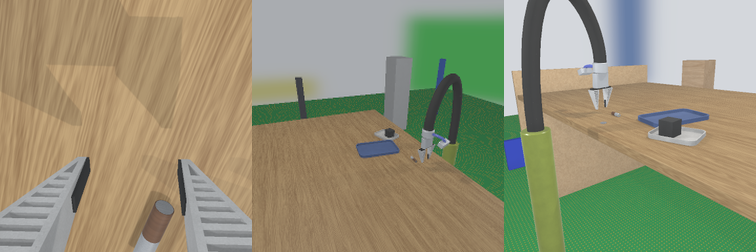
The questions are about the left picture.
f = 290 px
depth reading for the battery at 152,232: 20cm
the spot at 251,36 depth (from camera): 15cm
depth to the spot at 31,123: 19cm
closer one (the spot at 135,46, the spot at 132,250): the spot at 135,46
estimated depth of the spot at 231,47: 16cm
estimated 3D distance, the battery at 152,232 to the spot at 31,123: 11cm
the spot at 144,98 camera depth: 17cm
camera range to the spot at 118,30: 16cm
